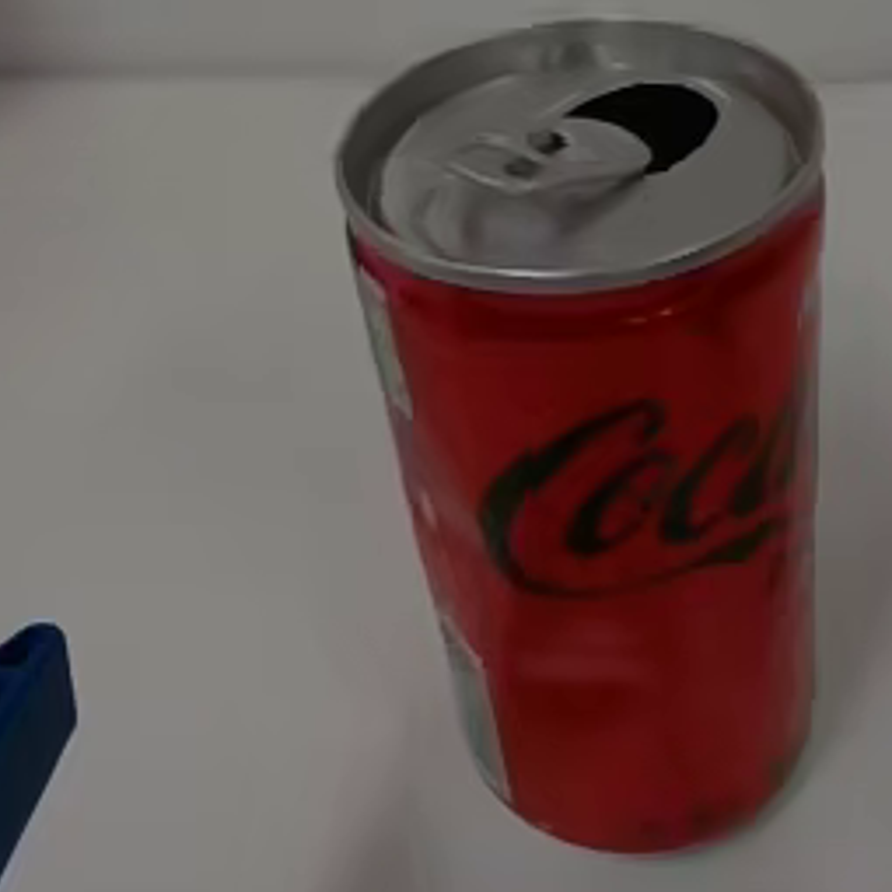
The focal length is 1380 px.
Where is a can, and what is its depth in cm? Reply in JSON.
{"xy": [610, 480], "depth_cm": 14.5}
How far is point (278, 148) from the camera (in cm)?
35.9
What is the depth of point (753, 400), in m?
0.146
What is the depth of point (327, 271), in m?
0.312
